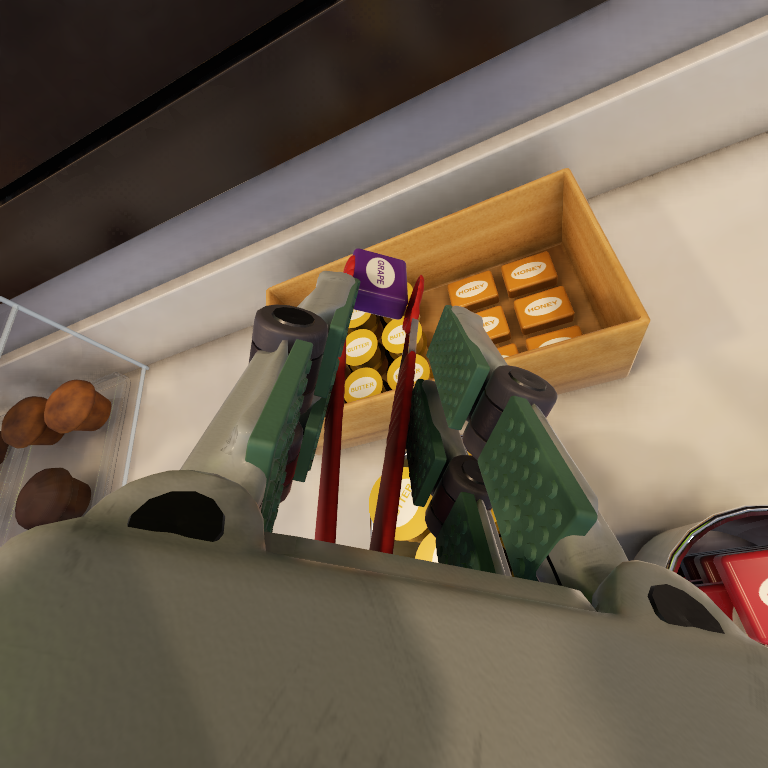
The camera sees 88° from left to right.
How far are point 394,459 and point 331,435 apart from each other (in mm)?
21

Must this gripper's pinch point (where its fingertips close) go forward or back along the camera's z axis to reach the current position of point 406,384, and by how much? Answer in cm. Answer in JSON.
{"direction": "forward", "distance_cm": 2.3}

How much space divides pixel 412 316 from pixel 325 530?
0.120 m

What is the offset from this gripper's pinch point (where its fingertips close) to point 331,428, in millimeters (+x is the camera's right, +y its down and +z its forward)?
(-17, 16, -1)

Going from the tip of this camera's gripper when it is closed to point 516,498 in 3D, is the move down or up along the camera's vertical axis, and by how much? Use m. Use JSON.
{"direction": "down", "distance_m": 0.023}

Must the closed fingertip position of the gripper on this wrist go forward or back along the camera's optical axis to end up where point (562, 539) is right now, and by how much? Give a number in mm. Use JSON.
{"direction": "back", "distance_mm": 69}

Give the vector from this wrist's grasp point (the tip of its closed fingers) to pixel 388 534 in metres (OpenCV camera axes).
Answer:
(0.002, 0.042, -0.022)

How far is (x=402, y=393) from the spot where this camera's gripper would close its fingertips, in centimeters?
2.2

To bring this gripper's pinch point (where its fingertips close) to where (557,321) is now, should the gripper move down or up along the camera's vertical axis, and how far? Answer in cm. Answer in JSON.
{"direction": "up", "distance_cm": 5.5}

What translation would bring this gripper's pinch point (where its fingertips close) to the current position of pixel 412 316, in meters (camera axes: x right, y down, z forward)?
(0.014, -0.032, 0.065)

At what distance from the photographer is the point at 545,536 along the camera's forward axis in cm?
6.3

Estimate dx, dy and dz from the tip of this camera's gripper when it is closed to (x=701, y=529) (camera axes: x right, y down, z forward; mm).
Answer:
(153, 71, 60)

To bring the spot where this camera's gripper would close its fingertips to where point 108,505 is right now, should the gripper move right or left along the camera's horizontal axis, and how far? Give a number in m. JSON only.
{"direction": "left", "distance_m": 0.025}

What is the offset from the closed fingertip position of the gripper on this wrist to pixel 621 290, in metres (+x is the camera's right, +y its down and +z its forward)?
(0.166, -0.064, 0.146)

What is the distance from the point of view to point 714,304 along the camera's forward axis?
0.328m

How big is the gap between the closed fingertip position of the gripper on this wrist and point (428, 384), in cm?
2.2

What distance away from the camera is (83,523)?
3.3 centimetres

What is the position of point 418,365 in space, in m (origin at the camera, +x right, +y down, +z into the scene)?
(0.031, -0.016, 0.351)

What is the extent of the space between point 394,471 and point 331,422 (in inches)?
1.04

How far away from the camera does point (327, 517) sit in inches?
4.15
